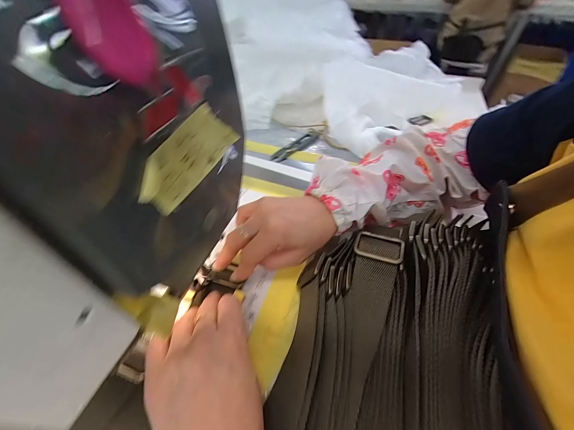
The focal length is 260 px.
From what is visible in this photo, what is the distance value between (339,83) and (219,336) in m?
0.478

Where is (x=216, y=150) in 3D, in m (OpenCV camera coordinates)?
(-0.034, -0.031, 0.124)

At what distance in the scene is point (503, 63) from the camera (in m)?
2.067

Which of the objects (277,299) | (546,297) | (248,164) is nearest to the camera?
(546,297)

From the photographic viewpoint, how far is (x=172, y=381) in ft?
0.519

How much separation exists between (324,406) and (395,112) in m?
0.508

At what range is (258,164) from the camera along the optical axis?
0.409 m

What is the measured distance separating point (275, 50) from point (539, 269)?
0.513 metres

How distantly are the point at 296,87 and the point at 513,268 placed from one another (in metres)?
0.493

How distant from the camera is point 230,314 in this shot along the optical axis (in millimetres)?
193

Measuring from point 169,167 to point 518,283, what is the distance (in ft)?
0.786

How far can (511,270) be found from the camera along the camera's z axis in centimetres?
19.1

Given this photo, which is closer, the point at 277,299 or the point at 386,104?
the point at 277,299

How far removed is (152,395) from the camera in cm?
16.2

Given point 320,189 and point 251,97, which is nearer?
point 320,189

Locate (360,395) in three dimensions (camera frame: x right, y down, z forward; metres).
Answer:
(0.051, 0.126, 0.180)

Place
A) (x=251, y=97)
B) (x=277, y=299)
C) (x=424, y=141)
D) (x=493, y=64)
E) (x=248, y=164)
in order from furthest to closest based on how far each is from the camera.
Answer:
(x=493, y=64), (x=251, y=97), (x=248, y=164), (x=424, y=141), (x=277, y=299)

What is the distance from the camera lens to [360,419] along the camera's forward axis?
170 millimetres

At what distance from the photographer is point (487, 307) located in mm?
219

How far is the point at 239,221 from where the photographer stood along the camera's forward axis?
0.280 meters

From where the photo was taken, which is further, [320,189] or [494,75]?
[494,75]

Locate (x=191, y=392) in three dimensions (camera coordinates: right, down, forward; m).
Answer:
(-0.057, 0.106, 0.154)

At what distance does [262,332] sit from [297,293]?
0.049m
